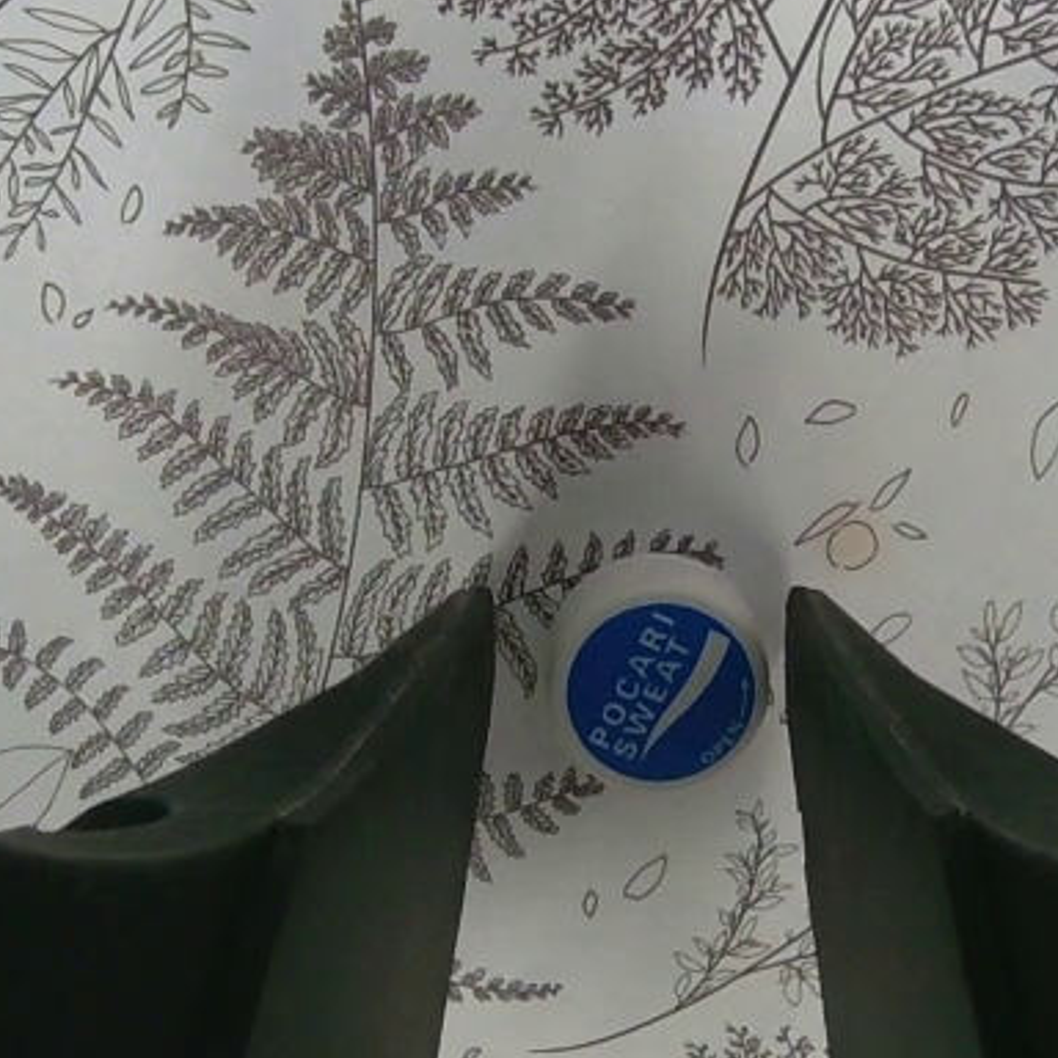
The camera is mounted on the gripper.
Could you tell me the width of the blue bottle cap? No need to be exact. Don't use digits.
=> one inch
